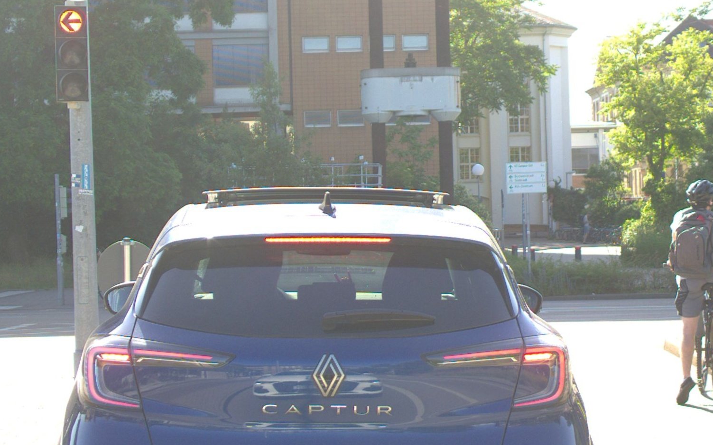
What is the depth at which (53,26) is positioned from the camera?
51.9 metres

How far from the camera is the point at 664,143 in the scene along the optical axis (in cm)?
7651

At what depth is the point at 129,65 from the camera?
5344cm

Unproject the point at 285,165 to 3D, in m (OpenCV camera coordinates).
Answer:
(-1.80, -1.42, 41.07)

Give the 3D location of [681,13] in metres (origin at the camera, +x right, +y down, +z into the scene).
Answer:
(14.14, -9.02, 70.57)

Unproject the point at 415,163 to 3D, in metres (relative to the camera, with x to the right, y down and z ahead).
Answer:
(2.33, -2.31, 63.84)

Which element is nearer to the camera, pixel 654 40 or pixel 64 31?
pixel 64 31

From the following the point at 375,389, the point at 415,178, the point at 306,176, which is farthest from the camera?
the point at 415,178

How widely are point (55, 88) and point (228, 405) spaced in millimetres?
49283

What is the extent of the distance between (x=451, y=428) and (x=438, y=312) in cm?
35

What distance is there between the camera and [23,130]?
51.2 meters

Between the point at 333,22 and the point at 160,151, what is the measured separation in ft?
88.4

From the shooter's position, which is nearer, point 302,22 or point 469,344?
point 469,344

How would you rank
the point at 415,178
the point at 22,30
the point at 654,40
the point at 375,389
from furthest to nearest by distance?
the point at 654,40 → the point at 415,178 → the point at 22,30 → the point at 375,389

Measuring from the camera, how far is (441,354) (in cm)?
494

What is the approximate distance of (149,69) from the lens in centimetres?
5400

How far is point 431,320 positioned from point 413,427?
0.41m

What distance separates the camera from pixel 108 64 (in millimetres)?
53529

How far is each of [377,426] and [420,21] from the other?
75507mm

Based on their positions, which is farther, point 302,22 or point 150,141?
point 302,22

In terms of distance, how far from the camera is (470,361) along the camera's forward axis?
16.1 feet

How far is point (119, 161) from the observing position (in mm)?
53512

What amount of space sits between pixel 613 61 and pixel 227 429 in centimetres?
7594
